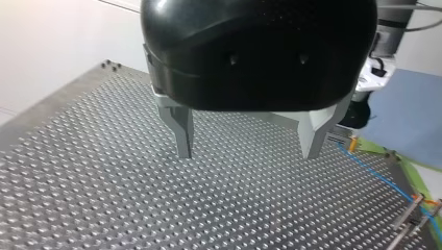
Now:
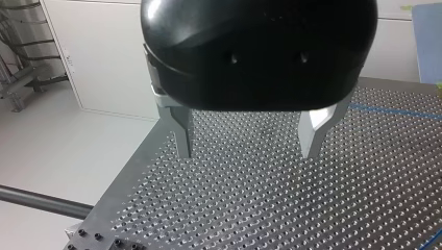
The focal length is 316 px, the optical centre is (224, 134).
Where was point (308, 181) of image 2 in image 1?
[197, 226]
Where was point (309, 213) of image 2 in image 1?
out of view
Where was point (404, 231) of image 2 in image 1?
out of view
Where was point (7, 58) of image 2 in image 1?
out of view
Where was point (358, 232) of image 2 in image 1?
out of view
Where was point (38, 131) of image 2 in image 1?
out of view
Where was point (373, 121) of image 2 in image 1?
[286, 163]
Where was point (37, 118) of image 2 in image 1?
out of view
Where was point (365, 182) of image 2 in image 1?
[266, 235]
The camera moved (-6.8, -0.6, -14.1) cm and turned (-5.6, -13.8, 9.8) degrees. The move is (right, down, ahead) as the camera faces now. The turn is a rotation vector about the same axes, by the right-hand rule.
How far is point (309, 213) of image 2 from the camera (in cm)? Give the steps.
In image 1: out of view, so can't triangulate
Depth by eye ≈ 55.9 cm
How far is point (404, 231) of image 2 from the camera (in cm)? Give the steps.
In image 1: out of view, so can't triangulate
Depth by eye ≈ 52.5 cm
